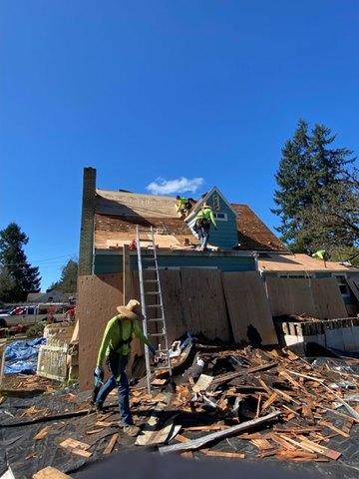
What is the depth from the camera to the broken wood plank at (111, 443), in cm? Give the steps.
Edges: (117, 433), (106, 454)
True size across the view ≈ 34.9 cm
Size in pixels = √((117 - 106)² + (454 - 433)²) = 24 px
Focal length ≈ 350 px
Depth = focal length × true size / size in pixels = 350 × 34.9 / 24 = 509.0 cm
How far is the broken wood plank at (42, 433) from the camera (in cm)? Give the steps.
Edges: (35, 440), (48, 427)
True size across the view ≈ 30.7 cm
Size in pixels = √((48 - 35)² + (440 - 427)²) = 18 px
Depth = focal length × true size / size in pixels = 350 × 30.7 / 18 = 596.9 cm
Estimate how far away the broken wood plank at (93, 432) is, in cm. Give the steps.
Edges: (86, 433), (103, 429)
True size across the view ≈ 29.0 cm
Size in pixels = √((103 - 86)² + (433 - 429)²) = 17 px
Depth = focal length × true size / size in pixels = 350 × 29.0 / 17 = 597.1 cm
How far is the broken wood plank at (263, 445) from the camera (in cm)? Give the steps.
Edges: (250, 440), (273, 448)
True size across the view ≈ 34.6 cm
Size in pixels = √((273 - 250)² + (448 - 440)²) = 24 px
Depth = focal length × true size / size in pixels = 350 × 34.6 / 24 = 504.6 cm
